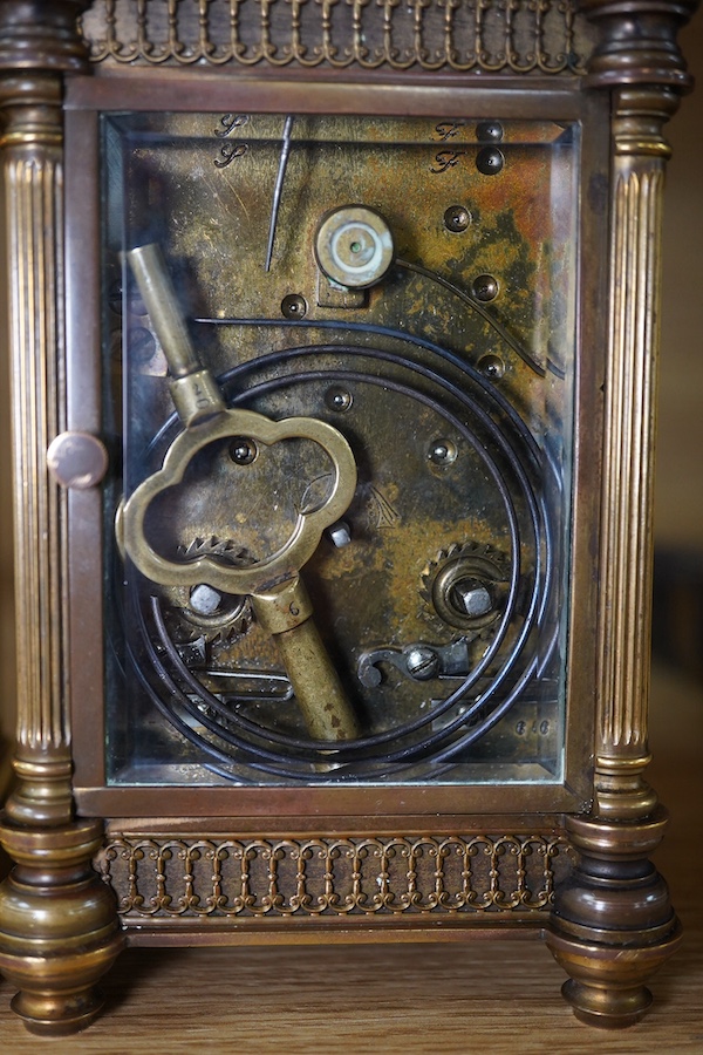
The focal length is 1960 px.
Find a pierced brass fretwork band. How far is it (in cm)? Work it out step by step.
Pixel: (333, 877)
Edges: (104, 877), (565, 873)
Size in the image = sqrt((565 - 104)**2 + (877 - 873)**2) = 461 px
Real size ~ 6.1 cm
Distance from the camera = focal length * real size / size in the image = 1960 * 6.1 / 461 = 25.9 cm
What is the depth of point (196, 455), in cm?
25.5
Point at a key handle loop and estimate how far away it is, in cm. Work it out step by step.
Pixel: (275, 559)
Edges: (125, 552), (353, 454)
Size in the image = sqrt((353 - 125)**2 + (552 - 454)**2) = 248 px
Real size ~ 3.2 cm
Distance from the camera = focal length * real size / size in the image = 1960 * 3.2 / 248 = 25.3 cm
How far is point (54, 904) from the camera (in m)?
0.252
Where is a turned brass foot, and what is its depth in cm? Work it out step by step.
Pixel: (612, 920)
Edges: (605, 1026), (619, 824)
Size in the image = sqrt((619 - 605)**2 + (1026 - 824)**2) = 202 px
Real size ~ 2.6 cm
Distance from the camera = focal length * real size / size in the image = 1960 * 2.6 / 202 = 25.2 cm
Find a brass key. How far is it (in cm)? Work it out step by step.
Pixel: (274, 569)
Edges: (137, 249), (338, 737)
Size in the image = sqrt((338 - 137)**2 + (737 - 249)**2) = 528 px
Real size ~ 6.9 cm
Distance from the camera = focal length * real size / size in the image = 1960 * 6.9 / 528 = 25.6 cm
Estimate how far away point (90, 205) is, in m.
0.247
